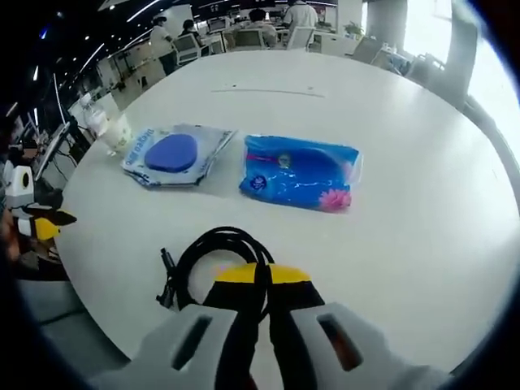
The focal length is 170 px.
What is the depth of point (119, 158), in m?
0.283
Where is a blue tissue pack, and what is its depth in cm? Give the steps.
Pixel: (304, 174)
Edges: (294, 206), (303, 140)
Size in the image = √((303 - 294)² + (206 - 140)²) = 67 px
True size ≈ 7.6 cm
Depth = focal length · true size / size in the image = 170 · 7.6 / 67 = 19.3 cm
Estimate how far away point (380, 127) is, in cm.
26.5
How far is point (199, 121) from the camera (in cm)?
30.9
